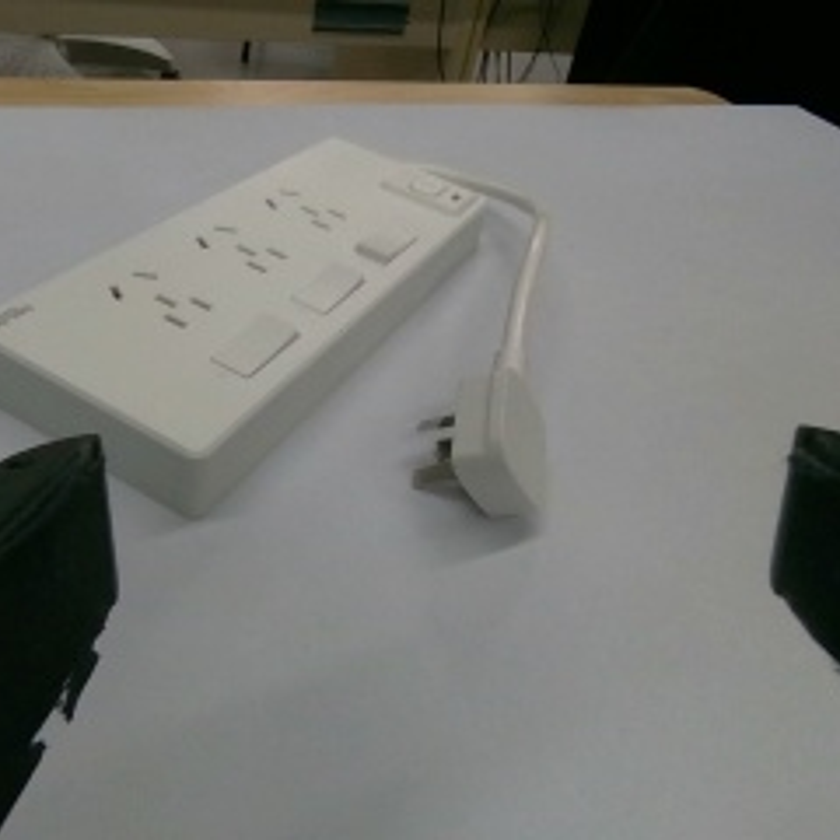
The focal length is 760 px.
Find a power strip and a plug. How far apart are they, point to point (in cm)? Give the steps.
Power strip: at (169, 351), depth ≈ 22.5 cm
Plug: at (491, 449), depth ≈ 20.8 cm
Offset across the image ≈ 9.6 cm
Depth offset = 22.5 - 20.8 = 1.7 cm
Straight-line distance = √(offset across the image² + depth offset²) = √(9.6² + 1.7²) = 9.7 cm
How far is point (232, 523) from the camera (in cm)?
21.3
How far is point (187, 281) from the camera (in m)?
0.254
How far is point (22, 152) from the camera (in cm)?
35.2
